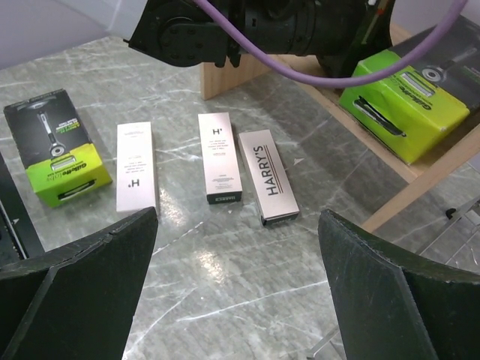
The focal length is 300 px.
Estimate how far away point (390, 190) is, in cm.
53.1
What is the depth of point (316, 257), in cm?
45.4
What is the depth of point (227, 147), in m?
0.501
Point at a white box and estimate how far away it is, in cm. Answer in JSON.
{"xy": [220, 163], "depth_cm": 48.4}
